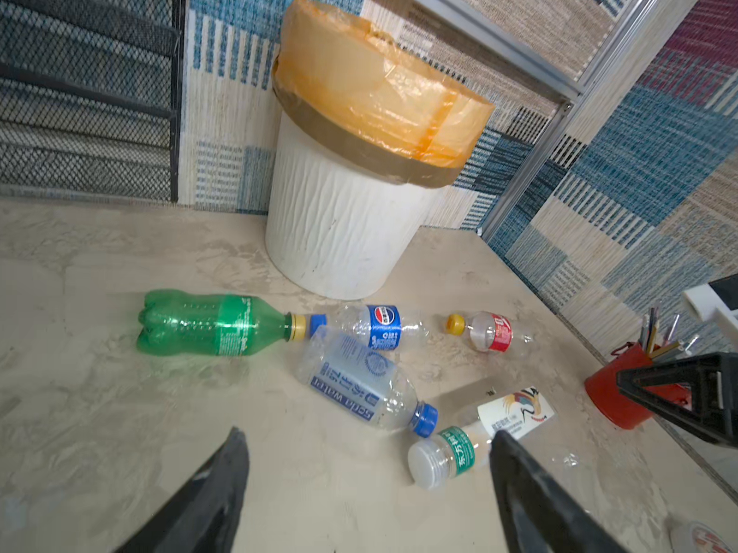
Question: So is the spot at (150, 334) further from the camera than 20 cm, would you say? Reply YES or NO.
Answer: YES

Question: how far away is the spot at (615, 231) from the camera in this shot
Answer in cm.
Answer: It's 67.0 cm away.

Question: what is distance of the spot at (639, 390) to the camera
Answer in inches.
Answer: The depth is 11.9 in.

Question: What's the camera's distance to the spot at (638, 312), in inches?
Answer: Around 25.3 in.

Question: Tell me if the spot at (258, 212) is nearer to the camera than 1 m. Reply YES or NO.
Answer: YES

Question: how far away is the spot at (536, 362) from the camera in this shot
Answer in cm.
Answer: About 56.5 cm from the camera.

